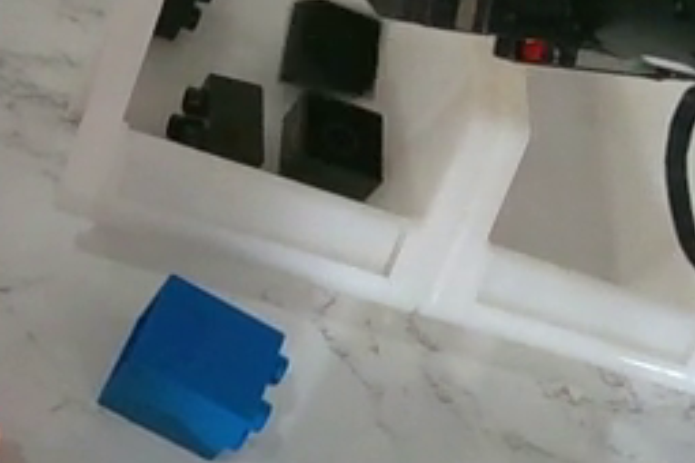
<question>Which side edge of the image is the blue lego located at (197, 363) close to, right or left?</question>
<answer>left</answer>
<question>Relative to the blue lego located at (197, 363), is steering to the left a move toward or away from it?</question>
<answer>toward</answer>
